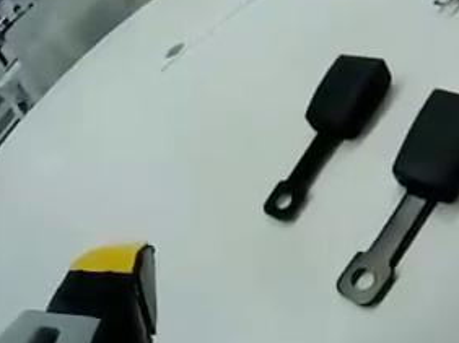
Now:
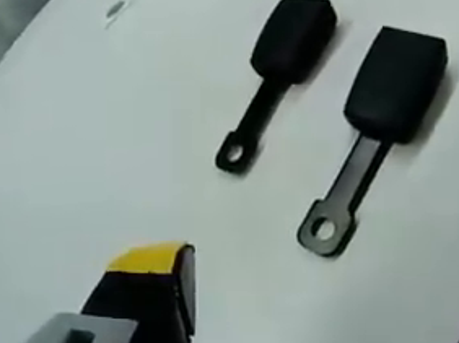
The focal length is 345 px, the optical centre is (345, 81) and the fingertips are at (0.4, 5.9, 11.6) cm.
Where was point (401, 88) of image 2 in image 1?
[448, 149]
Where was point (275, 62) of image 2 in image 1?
[329, 118]
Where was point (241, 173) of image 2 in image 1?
[289, 220]
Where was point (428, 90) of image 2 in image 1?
out of view
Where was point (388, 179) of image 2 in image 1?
[430, 236]
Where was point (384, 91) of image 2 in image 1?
[433, 152]
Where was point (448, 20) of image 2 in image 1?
out of view
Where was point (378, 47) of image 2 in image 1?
[429, 109]
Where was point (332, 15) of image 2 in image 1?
[387, 75]
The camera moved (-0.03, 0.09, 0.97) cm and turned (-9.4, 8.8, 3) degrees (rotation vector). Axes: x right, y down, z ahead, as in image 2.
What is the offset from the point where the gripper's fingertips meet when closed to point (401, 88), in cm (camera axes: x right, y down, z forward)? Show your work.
Match in image 1: (448, 149)
Lens distortion: small
Corrected for the turn = (448, 149) rotated by (9.4, -8.8, -3) degrees = (393, 86)
Parallax in x = 393 - 401 = -8 px, too small to triangulate
Estimated depth: about 21.2 cm
Right of the camera = (x - centre x) * depth / focal length = (401 - 345) * 21.2 / 345 = 3.4 cm
Down from the camera = (y - centre y) * depth / focal length = (88 - 81) * 21.2 / 345 = 0.4 cm
From the fingertips = (right, down, depth) - fingertips = (3.4, 0.4, 21.2) - (0.4, 5.9, 11.6) = (3.0, -5.5, 9.6) cm
Between the fingers? no
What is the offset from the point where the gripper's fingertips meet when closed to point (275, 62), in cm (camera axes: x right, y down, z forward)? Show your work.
Match in image 1: (329, 118)
Lens distortion: small
Corrected for the turn = (329, 118) rotated by (9.4, -8.8, -3) degrees = (276, 64)
Parallax in y = 64 - 62 = 2 px, too small to triangulate
Estimated depth: about 26.0 cm
Right of the camera = (x - centre x) * depth / focal length = (275 - 345) * 26.0 / 345 = -5.3 cm
Down from the camera = (y - centre y) * depth / focal length = (62 - 81) * 26.0 / 345 = -1.4 cm
From the fingertips = (right, down, depth) - fingertips = (-5.3, -1.4, 26.0) - (0.4, 5.9, 11.6) = (-5.7, -7.3, 14.4) cm
Between the fingers? no
